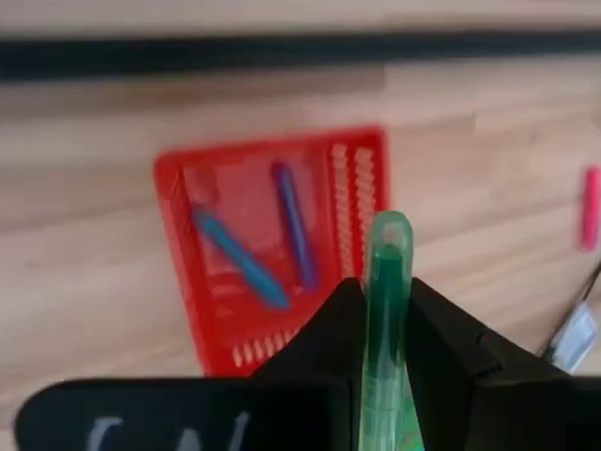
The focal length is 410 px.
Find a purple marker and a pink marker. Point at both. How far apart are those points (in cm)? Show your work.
Purple marker: pixel (284, 179), depth ≈ 24.7 cm
Pink marker: pixel (592, 182), depth ≈ 38.1 cm
Difference across the image ≈ 27.1 cm
Depth difference = 38.1 - 24.7 = 13.4 cm
Straight-line distance = √(difference across the image² + depth difference²) = √(27.1² + 13.4²) = 30.2 cm
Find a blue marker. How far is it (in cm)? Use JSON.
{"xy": [259, 277], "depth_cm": 25.6}
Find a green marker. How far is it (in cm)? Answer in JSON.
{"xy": [390, 246], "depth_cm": 9.4}
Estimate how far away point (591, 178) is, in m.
0.380
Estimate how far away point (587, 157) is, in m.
0.372
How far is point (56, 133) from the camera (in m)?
0.194
